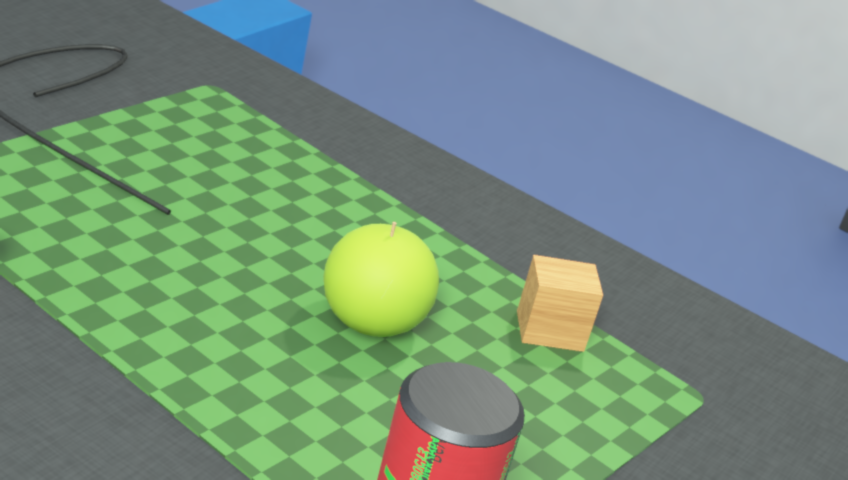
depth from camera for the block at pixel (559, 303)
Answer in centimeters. It's roughly 96.7 cm from the lens.
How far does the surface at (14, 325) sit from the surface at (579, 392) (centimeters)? Estimated: 37.4 cm.
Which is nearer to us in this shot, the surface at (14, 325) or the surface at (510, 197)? Going with the surface at (14, 325).
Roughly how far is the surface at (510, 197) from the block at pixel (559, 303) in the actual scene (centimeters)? About 21.0 cm.
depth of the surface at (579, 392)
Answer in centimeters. Roughly 94.8 cm from the viewpoint.
